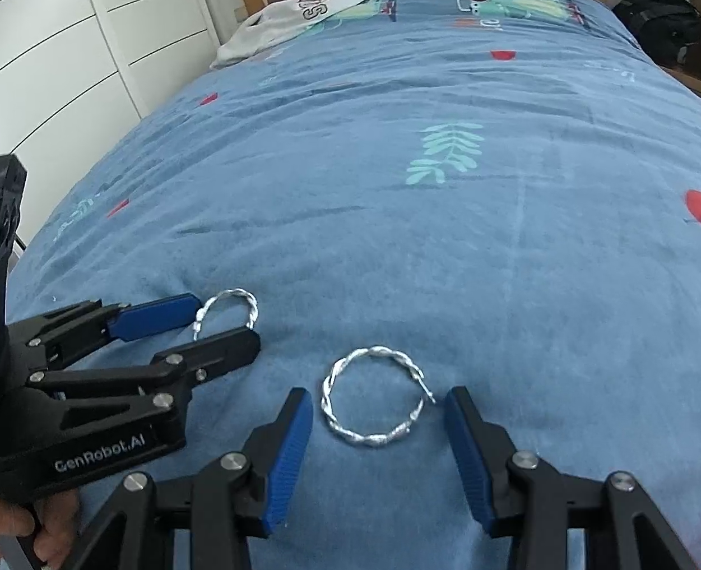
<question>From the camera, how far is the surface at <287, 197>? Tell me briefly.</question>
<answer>22.7 cm, roughly.</answer>
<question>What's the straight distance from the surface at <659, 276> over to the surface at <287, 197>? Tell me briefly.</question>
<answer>Approximately 22.9 cm.</answer>
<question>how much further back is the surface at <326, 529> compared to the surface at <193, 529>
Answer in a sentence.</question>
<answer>It's 4.4 cm farther away.</answer>
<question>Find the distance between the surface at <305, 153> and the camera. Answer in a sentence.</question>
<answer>The depth is 26.7 cm.</answer>
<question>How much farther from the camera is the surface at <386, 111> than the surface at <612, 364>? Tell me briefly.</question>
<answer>Looks like 18.9 cm.</answer>
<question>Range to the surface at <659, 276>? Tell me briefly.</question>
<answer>Maybe 12.0 cm.</answer>
